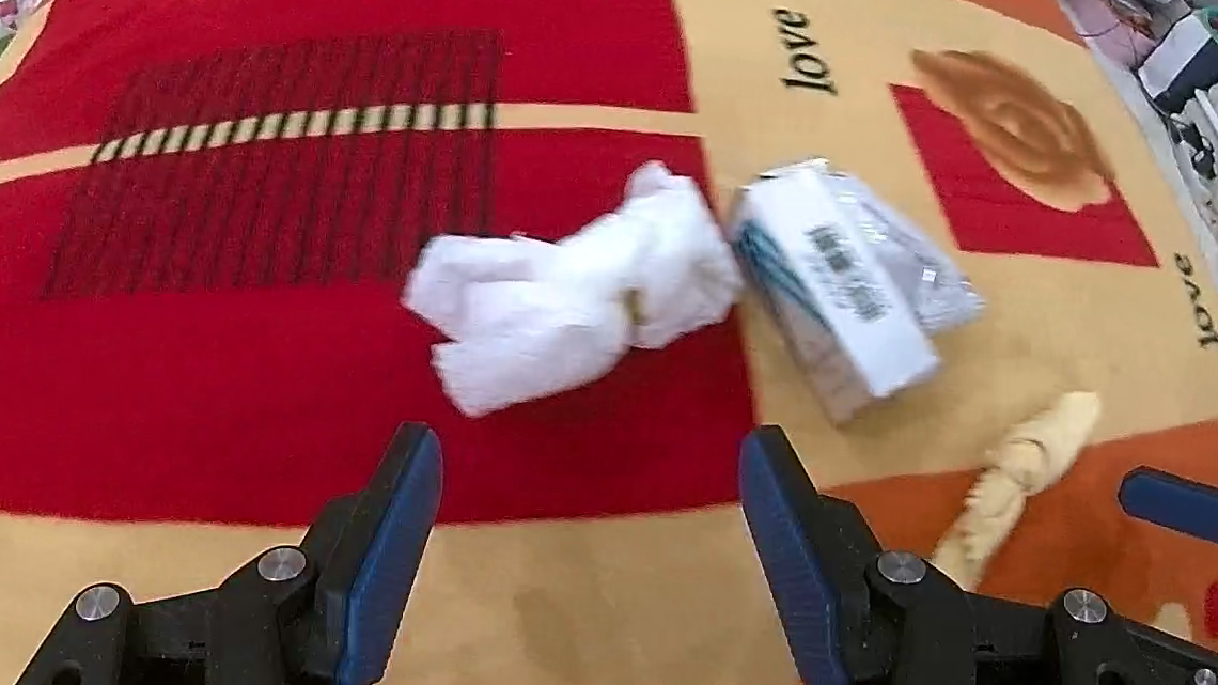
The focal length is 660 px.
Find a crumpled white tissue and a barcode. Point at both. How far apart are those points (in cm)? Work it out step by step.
Crumpled white tissue: pixel (572, 296), depth ≈ 14.6 cm
Barcode: pixel (834, 285), depth ≈ 17.2 cm
Offset in the image plane ≈ 7.1 cm
Depth offset = 17.2 - 14.6 = 2.6 cm
Straight-line distance = sqrt(offset in the image plane^2 + depth offset^2) = sqrt(7.1^2 + 2.6^2) = 7.6 cm
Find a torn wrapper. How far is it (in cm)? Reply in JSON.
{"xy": [928, 251], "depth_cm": 18.0}
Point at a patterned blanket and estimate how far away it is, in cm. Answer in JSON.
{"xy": [343, 12], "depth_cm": 23.9}
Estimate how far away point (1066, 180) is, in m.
0.263
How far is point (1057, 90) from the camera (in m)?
0.304
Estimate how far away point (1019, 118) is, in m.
0.279
